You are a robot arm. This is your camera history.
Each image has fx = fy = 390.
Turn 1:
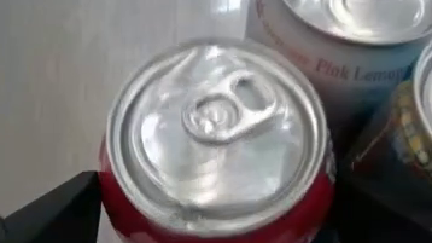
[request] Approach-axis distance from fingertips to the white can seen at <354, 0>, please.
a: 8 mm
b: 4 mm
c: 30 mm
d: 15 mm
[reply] c
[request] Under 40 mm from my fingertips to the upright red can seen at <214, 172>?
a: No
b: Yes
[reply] b
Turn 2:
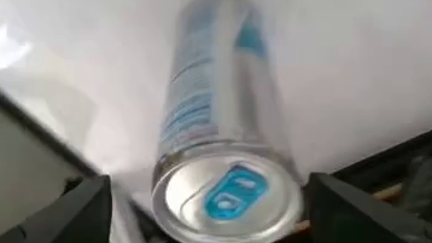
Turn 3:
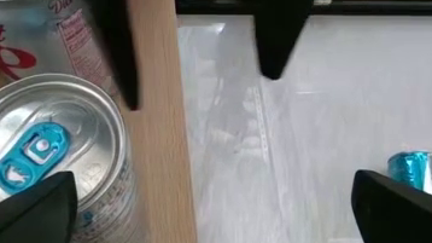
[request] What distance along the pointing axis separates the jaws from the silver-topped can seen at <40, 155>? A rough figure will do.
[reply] 15 mm
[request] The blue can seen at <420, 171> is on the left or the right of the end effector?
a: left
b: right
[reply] b
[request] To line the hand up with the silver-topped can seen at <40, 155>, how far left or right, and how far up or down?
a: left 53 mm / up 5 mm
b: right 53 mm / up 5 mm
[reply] a
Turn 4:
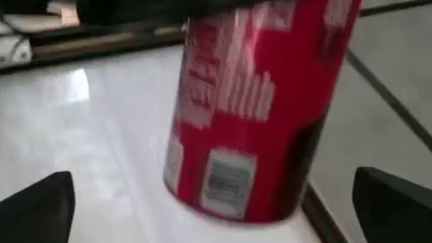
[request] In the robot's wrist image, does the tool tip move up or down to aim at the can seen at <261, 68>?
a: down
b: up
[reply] b
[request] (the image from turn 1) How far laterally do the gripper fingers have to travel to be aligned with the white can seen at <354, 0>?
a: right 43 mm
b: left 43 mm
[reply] a
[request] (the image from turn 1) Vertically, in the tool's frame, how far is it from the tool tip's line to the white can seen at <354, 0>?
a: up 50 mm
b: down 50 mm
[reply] a
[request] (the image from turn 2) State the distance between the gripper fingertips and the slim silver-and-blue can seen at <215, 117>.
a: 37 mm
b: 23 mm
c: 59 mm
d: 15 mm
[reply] a
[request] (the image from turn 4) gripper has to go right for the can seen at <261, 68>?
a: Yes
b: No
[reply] a
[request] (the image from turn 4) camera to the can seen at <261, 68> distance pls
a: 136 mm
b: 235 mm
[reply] a
